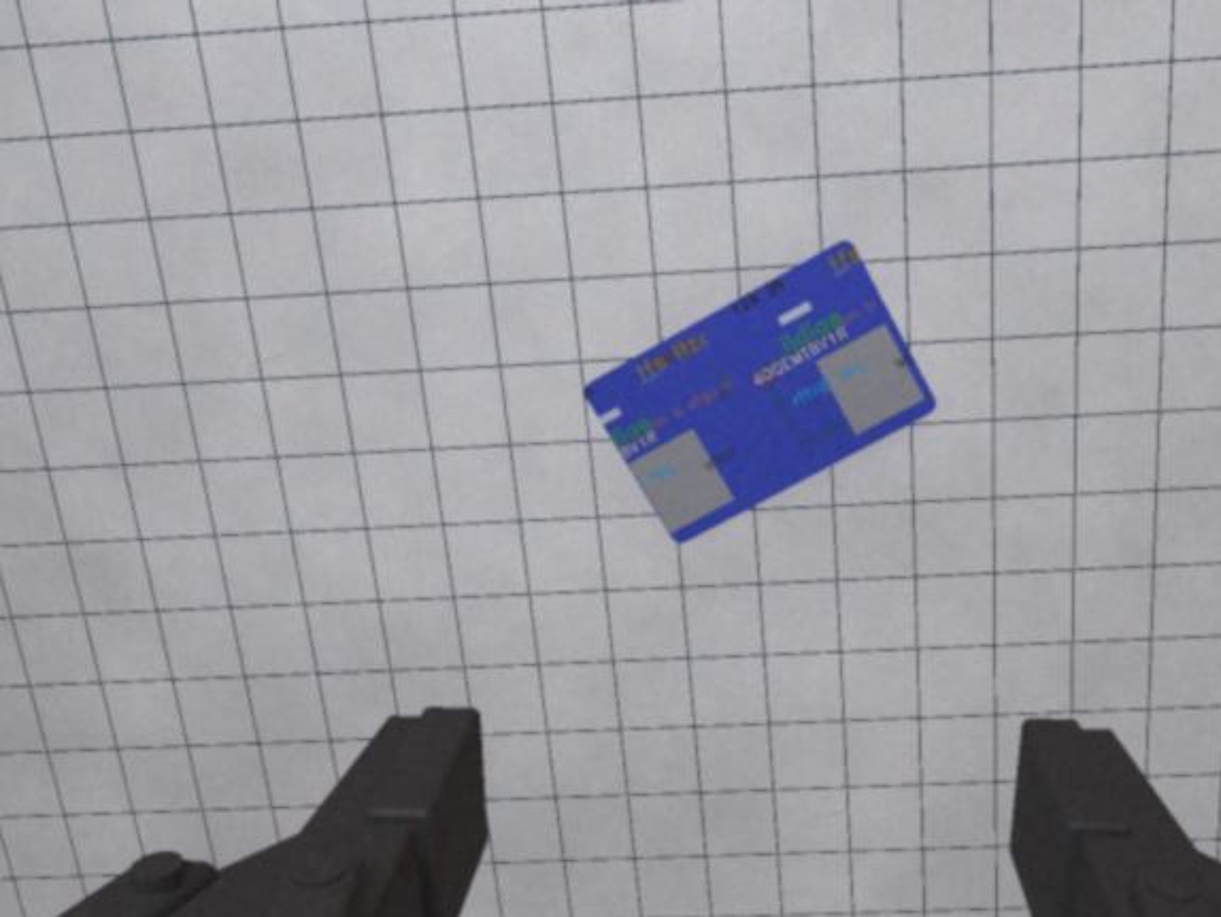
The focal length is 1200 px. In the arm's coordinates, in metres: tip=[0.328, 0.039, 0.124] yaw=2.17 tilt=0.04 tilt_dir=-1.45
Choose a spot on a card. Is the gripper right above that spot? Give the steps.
Card: at (762, 394)
Where the gripper would land: (786, 415)
Offset right in the image ~ -0.007 m
Offset up in the image ~ 0.005 m
Image right, in the arm's axes = (cos(yaw), sin(yaw)) = (cos(2.17), sin(2.17)) = (-0.564, 0.826)
Image up, in the arm's axes = (-sin(yaw), cos(yaw)) = (-0.826, -0.564)
Move = offset right * image right + offset up * image up = -0.007 * (-0.564, 0.826) + 0.005 * (-0.826, -0.564) = (0.000, -0.009) m
Target = tip + move = (0.328, 0.039) + (0.000, -0.009) = (0.328, 0.030) m
Distance to move = sqrt(0.000**2 + (-0.009)**2) = 0.009 m
Lined up (within 0.02 m)? 0.009 < 0.02, so yes
